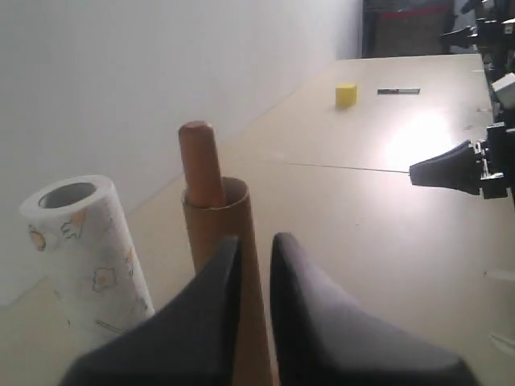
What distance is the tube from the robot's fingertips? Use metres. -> approx. 0.152 m
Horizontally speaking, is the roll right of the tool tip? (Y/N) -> N
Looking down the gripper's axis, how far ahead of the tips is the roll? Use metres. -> approx. 0.199 m
